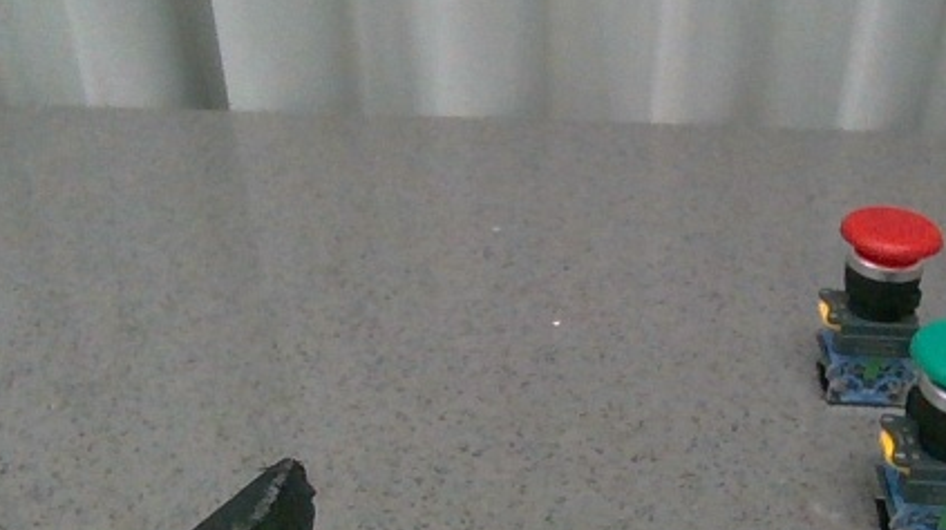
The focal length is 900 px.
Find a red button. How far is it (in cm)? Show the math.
Location: (891, 238)
Edge pixels: (844, 237), (942, 237)
Size in the image = 942 − 844 = 98 px
Physical size ≈ 3.6 cm
Depth = focal length × physical size ÷ size in the image = 900 × 3.6 ÷ 98 = 33.1 cm
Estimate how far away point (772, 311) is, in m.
0.434
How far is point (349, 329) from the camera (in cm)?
41.2
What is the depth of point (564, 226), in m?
0.514
